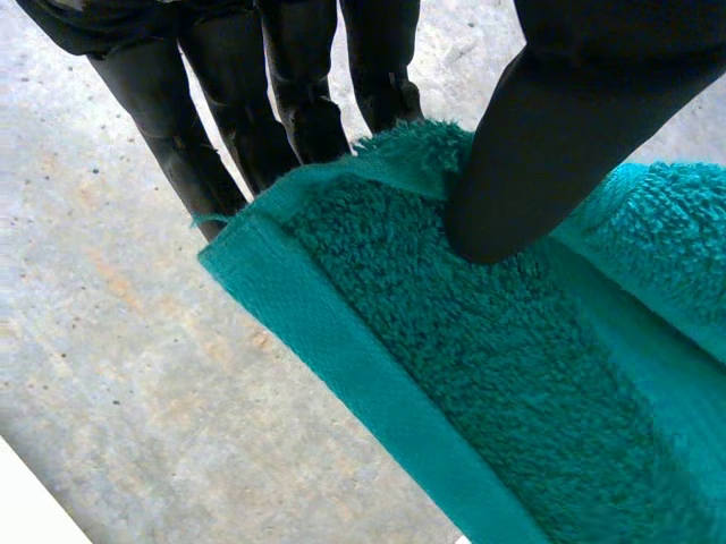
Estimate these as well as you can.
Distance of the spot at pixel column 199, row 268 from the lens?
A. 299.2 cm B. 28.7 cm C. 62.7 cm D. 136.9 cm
C. 62.7 cm
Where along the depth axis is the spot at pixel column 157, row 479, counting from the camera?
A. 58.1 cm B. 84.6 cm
A. 58.1 cm
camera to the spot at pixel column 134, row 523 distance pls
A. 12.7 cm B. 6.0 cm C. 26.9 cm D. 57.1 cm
D. 57.1 cm
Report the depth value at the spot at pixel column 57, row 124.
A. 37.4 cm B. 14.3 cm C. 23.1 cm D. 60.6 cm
D. 60.6 cm
